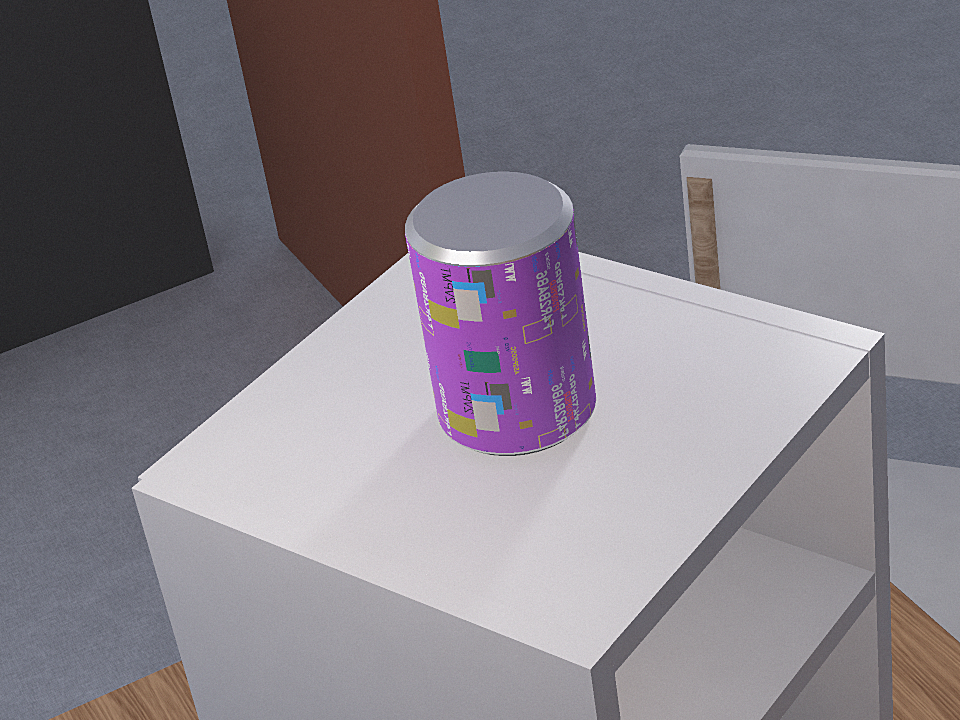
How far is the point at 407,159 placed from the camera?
9.845 feet

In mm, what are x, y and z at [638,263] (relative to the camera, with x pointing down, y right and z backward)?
(-167, 275, -3590)

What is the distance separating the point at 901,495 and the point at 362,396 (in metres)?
1.408

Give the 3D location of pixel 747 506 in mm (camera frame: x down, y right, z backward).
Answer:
(64, 116, -901)

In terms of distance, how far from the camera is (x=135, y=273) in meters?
3.669

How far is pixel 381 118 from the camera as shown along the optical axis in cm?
303.7

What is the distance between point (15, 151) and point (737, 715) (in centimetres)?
268.1

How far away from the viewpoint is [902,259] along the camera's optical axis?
7.106 feet

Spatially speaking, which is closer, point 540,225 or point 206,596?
point 540,225

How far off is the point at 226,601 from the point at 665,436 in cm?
21.7

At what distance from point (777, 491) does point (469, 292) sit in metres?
0.251

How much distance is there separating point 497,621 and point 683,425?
14.7 centimetres

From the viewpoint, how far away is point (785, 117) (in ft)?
12.917

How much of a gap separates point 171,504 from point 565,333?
196mm

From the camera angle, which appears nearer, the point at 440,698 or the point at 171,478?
the point at 440,698

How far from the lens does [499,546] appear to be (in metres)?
0.887

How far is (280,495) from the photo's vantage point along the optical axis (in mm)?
936

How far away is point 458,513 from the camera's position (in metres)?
0.909

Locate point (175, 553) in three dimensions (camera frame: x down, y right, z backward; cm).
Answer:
(9.0, -14.1, -96.3)

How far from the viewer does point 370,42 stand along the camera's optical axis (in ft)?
9.698
